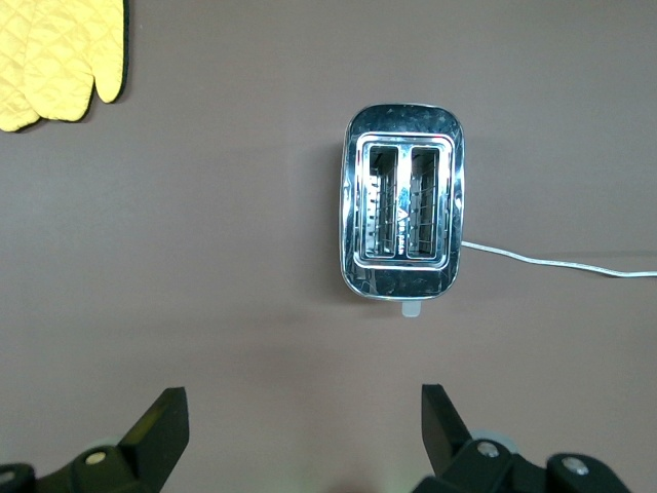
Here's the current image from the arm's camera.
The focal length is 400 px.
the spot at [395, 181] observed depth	51.4 cm.
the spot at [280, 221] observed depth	68.9 cm.
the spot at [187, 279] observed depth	69.5 cm.
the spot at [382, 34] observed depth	67.3 cm.
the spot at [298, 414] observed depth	70.4 cm.
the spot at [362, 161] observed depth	50.2 cm.
